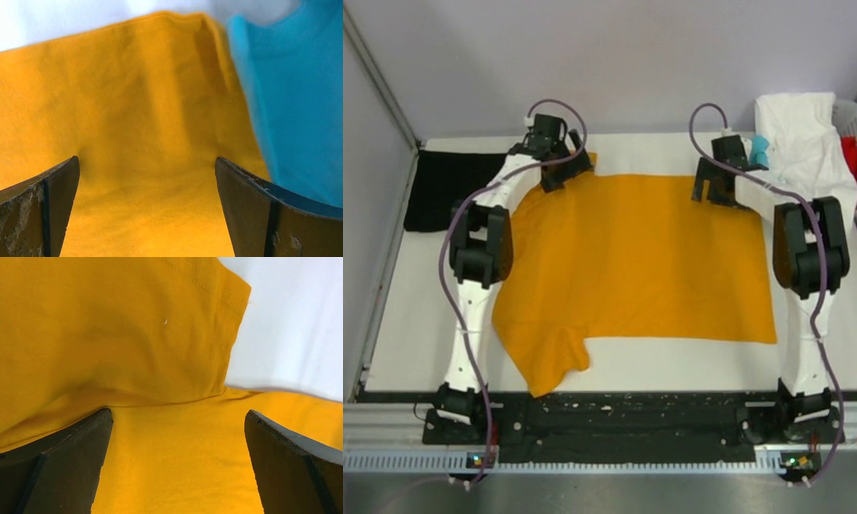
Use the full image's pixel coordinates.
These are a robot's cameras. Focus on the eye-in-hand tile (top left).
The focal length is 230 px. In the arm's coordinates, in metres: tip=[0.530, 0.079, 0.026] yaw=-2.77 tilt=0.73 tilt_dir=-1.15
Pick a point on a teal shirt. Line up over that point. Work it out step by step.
Teal shirt: at (317, 107)
Going straight down, the gripper lands at: (147, 160)
Error right in the image ≈ 0.105 m
Error up in the image ≈ 0.036 m
Image right, in the arm's axes = (cos(yaw), sin(yaw)) = (cos(-2.77), sin(-2.77)) = (-0.932, -0.363)
Image up, in the arm's axes = (-sin(yaw), cos(yaw)) = (0.363, -0.932)
Move = error right × image right + error up × image up = 0.105 × (-0.932, -0.363) + 0.036 × (0.363, -0.932) = (-0.085, -0.072) m
Target = tip + move = (0.530, 0.079) + (-0.085, -0.072) = (0.445, 0.007) m
Length of the move = √((-0.085)² + (-0.072)²) = 0.111 m
Already lined up (within 0.02 m)? 0.111 ≥ 0.02, so no
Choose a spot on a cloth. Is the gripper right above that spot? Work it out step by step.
Cloth: at (86, 96)
Going straight down, the gripper lands at: (147, 160)
Error right in the image ≈ -0.038 m
Error up in the image ≈ 0.041 m
Image right, in the arm's axes = (cos(yaw), sin(yaw)) = (cos(-2.77), sin(-2.77)) = (-0.932, -0.363)
Image up, in the arm's axes = (-sin(yaw), cos(yaw)) = (0.363, -0.932)
Move = error right × image right + error up × image up = -0.038 × (-0.932, -0.363) + 0.041 × (0.363, -0.932) = (0.050, -0.024) m
Target = tip + move = (0.530, 0.079) + (0.050, -0.024) = (0.580, 0.055) m
Length of the move = √(0.050² + (-0.024)²) = 0.055 m
Lined up (within 0.02 m)? 0.055 ≥ 0.02, so no
